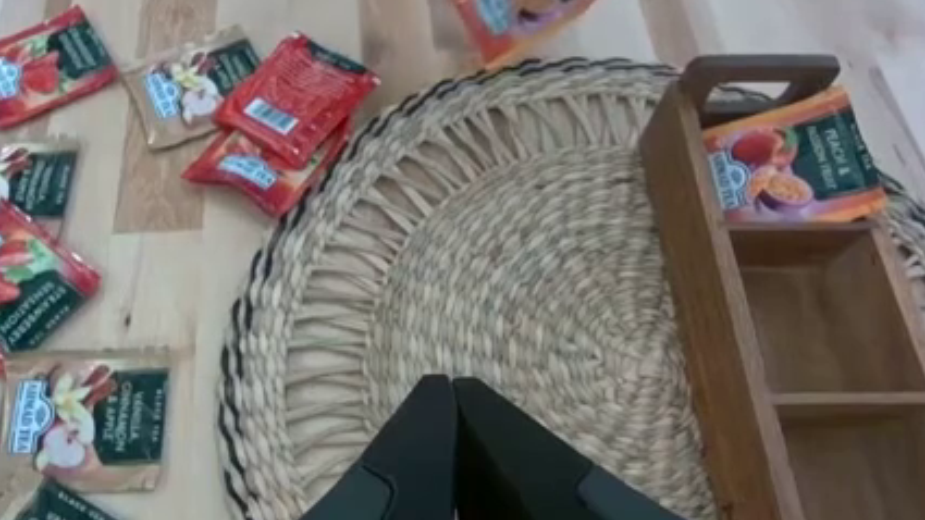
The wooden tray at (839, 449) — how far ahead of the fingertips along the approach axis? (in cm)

16.0

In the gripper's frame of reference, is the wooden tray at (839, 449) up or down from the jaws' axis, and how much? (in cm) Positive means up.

-11.7

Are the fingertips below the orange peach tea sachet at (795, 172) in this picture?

yes

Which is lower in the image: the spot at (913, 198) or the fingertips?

the fingertips

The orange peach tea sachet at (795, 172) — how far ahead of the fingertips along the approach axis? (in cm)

22.2

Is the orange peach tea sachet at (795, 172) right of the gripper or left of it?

right

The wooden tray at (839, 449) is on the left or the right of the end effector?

right

